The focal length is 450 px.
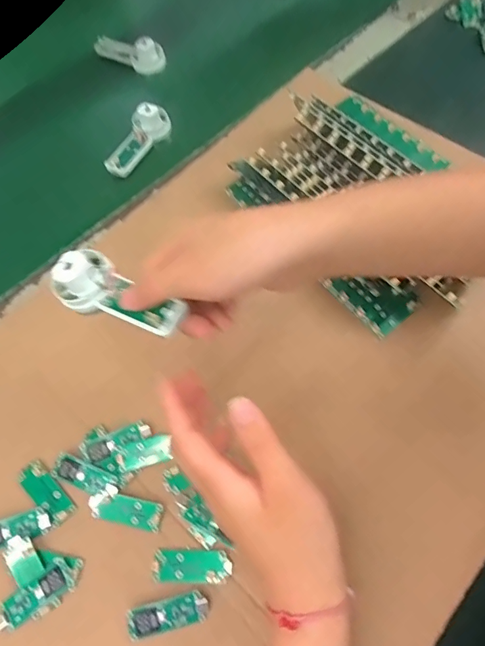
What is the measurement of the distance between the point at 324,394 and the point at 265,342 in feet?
0.21

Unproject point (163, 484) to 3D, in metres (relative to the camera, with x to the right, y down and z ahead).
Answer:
(-0.057, 0.117, 0.322)

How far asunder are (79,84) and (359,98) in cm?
43.8

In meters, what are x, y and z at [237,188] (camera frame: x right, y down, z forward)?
(-0.005, -0.128, 0.425)

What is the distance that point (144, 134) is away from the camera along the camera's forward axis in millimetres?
479

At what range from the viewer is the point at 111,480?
1.054 ft

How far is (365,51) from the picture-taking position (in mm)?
531

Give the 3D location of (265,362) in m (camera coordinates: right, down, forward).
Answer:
(0.019, 0.032, 0.366)

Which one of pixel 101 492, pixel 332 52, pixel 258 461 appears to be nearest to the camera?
pixel 258 461

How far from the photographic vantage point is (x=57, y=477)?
12.80 inches

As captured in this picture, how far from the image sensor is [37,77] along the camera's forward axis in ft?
2.14

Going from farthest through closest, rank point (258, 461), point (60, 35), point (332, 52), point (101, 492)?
point (60, 35), point (332, 52), point (101, 492), point (258, 461)

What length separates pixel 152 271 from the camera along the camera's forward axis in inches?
10.35

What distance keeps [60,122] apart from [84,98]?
5.3 centimetres

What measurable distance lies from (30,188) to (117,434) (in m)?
0.49

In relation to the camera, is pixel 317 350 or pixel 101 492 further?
pixel 317 350

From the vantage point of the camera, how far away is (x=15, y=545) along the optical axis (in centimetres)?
29.9

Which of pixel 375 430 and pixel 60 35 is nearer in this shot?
pixel 375 430

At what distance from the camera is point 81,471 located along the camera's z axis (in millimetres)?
323

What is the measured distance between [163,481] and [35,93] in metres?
0.61

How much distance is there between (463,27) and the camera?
1.753 ft

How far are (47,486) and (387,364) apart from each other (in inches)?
10.74

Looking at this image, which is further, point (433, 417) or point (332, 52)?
point (332, 52)
